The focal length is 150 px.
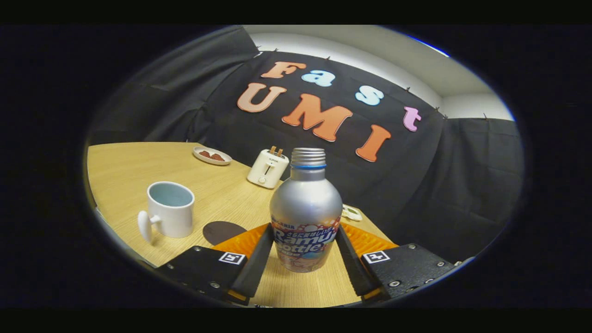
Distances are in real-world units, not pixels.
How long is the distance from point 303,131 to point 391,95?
74.1 cm

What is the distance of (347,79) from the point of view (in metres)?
0.828

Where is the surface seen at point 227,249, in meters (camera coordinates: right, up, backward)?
(-0.052, -0.066, -0.081)

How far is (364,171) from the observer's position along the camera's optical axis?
33.68 inches

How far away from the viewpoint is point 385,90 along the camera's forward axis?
80.0cm

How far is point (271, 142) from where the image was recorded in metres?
0.912

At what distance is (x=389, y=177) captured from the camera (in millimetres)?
831

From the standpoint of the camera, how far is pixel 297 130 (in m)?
0.890

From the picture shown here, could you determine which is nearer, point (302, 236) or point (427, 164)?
point (302, 236)

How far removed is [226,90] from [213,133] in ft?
1.319

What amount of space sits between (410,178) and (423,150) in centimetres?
26.9

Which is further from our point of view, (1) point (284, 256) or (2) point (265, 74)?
(2) point (265, 74)

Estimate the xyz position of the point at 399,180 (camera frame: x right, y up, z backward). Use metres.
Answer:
(0.650, -0.087, -0.818)

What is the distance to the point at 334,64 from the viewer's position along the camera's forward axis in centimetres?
82.4

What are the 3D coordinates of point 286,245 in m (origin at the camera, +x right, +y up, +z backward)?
(-0.012, -0.074, -0.110)

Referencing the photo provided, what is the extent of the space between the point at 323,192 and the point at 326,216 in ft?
0.066

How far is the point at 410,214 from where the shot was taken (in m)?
0.778

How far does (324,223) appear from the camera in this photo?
10.3 centimetres

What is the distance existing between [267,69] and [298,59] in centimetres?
25.7

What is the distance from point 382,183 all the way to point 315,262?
0.877 meters
